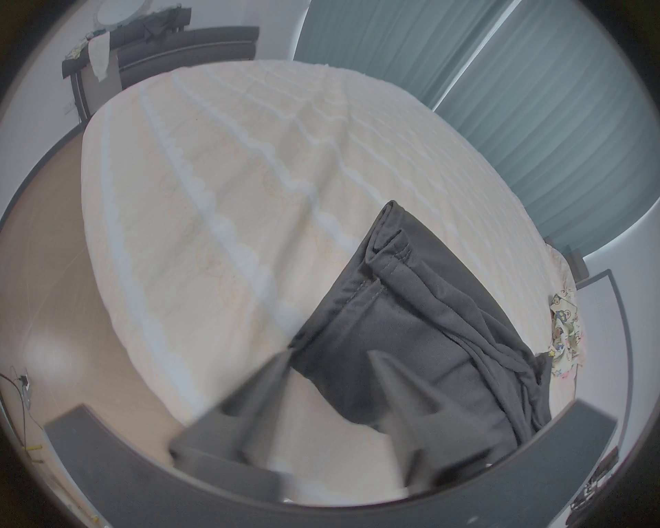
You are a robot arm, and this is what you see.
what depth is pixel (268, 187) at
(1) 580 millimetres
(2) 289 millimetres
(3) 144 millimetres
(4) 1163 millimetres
(3) 144 millimetres
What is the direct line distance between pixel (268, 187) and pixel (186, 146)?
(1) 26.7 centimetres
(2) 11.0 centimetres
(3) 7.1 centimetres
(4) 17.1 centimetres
(2) 11.0 centimetres
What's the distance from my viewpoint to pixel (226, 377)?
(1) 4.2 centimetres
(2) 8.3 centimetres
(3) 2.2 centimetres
(2) 8.3 centimetres
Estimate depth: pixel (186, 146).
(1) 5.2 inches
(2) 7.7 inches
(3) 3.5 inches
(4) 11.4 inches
(1) 5.2 inches
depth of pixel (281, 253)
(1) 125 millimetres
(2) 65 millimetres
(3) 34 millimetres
(1) 125 millimetres
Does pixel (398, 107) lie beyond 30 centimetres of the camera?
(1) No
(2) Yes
(2) Yes
